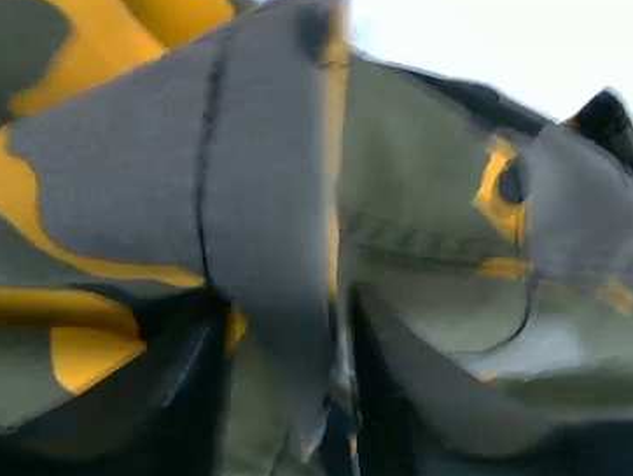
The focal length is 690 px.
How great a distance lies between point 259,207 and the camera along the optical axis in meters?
0.121

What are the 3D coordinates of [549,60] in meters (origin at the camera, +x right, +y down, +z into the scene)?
(0.184, -0.140, 0.538)

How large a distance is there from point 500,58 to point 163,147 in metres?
0.432

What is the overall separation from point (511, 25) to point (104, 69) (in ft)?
1.240

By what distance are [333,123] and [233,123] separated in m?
0.017

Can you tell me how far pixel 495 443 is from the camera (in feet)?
0.218

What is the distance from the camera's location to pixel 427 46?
1.500 feet

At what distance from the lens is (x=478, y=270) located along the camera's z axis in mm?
175

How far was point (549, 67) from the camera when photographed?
21.27 inches

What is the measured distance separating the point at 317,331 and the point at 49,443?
0.232 ft

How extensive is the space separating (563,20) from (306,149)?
1.598ft

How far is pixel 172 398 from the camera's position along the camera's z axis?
92 mm

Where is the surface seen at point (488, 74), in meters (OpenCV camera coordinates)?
(0.126, -0.120, 0.501)

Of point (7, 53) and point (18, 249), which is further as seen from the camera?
point (7, 53)

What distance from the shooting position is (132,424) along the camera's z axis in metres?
0.078

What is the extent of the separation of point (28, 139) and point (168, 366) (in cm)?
6.3

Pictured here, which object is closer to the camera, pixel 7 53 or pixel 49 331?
pixel 49 331

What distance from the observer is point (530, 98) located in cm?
53.6

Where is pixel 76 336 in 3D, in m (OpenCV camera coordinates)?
(-0.052, 0.021, 0.148)

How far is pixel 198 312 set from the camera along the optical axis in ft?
0.400
